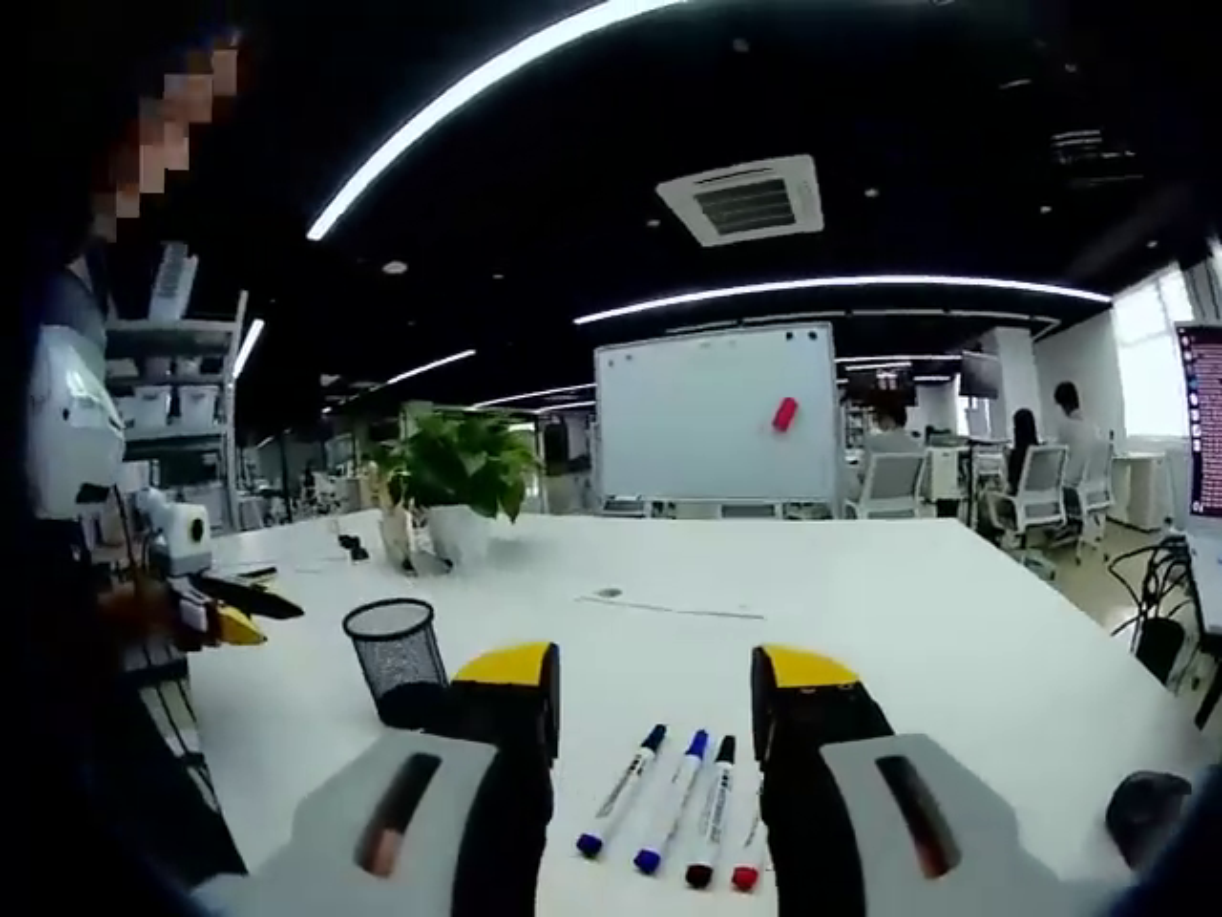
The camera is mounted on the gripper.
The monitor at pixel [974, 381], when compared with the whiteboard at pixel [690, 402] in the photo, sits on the right.
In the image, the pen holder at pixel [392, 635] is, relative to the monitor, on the left.
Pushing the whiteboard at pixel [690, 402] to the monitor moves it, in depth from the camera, farther
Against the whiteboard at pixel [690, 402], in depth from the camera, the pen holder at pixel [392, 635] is closer.
